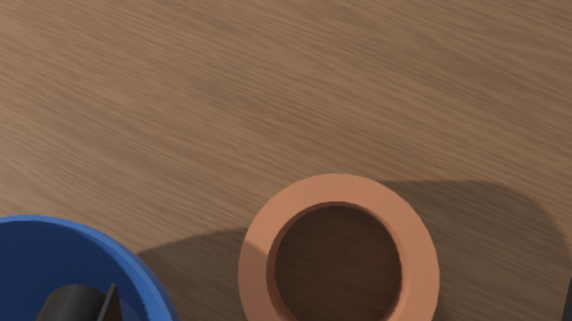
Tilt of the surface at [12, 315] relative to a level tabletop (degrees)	50°
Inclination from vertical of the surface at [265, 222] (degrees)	90°
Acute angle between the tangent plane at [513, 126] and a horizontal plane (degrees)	0°
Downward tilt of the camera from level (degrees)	81°
